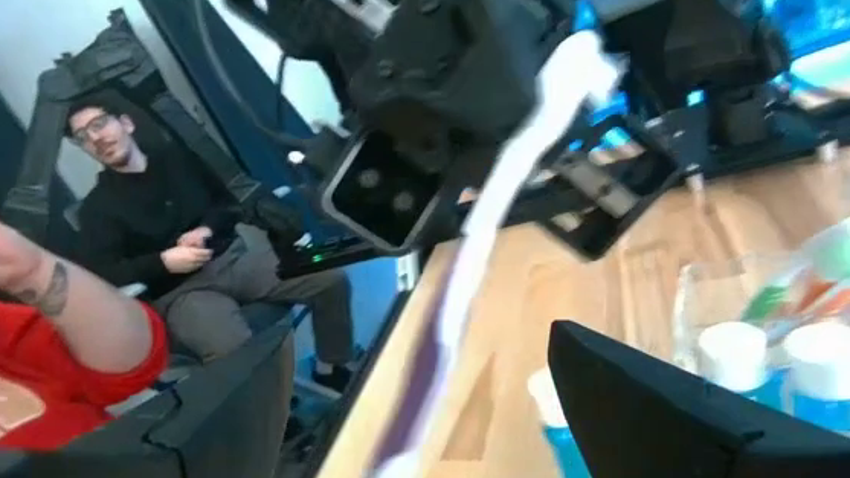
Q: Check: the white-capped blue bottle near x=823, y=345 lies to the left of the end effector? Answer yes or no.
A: No.
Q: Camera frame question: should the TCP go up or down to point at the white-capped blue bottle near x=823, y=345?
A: Down.
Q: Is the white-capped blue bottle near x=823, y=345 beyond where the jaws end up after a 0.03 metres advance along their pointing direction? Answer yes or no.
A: Yes.
